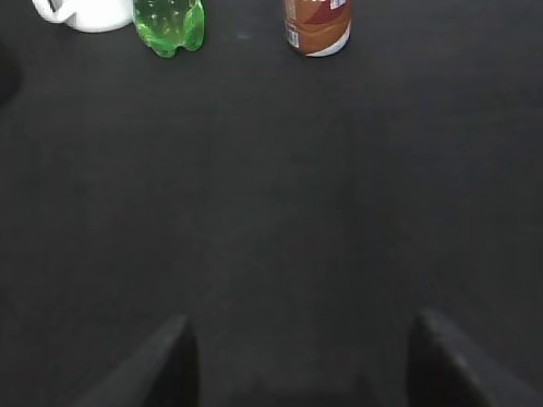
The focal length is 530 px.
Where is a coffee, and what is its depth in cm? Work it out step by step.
Location: (315, 24)
Opposite edges: (285, 28), (350, 28)
Apparent size = 350 - 285 = 65 px
Real size ~ 5.3 cm
Distance from the camera = focal length * real size / apparent size = 530 * 5.3 / 65 = 43.2 cm
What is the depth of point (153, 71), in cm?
45.7
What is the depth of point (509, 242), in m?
0.325
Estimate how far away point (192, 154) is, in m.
0.395
